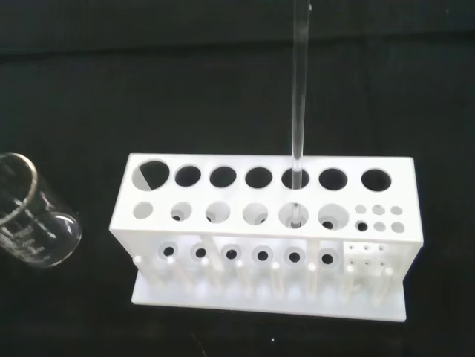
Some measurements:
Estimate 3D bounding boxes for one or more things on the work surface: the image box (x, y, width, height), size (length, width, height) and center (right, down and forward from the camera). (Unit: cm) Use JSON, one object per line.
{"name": "white test tube rack", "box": [110, 154, 313, 167], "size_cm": [22.5, 9.9, 9.1], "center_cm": [2.2, 4.8, 37.4]}

